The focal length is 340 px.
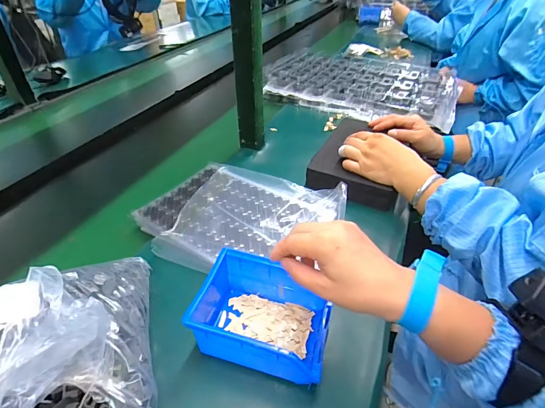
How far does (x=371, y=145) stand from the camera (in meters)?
0.565

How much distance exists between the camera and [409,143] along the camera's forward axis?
2.268 feet

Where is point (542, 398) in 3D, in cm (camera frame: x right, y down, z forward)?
(19.4, 14.0, 24.3)

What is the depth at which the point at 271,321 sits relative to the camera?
0.401 meters

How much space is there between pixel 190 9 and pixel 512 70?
6.627 ft

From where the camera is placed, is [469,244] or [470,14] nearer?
[469,244]

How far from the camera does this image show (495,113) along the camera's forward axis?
1.069m

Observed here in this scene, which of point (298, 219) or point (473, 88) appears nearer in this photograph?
point (298, 219)

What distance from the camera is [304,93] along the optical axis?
0.946 m

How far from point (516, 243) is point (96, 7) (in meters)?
1.908

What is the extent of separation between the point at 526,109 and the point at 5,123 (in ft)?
3.964

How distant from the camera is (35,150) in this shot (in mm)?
1007

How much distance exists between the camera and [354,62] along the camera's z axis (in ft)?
3.595

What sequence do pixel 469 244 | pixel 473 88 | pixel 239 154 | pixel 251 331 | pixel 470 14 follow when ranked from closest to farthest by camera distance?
1. pixel 251 331
2. pixel 469 244
3. pixel 239 154
4. pixel 473 88
5. pixel 470 14

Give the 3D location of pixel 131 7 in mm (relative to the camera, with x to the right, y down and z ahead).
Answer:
(-580, -810, 1388)

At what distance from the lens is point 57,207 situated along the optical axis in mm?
1293

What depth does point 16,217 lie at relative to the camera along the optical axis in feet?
3.890

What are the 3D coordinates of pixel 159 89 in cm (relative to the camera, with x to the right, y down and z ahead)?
(-49.6, -50.3, 148.5)

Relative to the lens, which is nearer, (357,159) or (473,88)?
(357,159)

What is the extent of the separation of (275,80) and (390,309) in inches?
33.85

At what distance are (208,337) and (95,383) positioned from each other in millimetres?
106

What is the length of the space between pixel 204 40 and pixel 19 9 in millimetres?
771

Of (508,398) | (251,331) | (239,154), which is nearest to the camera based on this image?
(508,398)
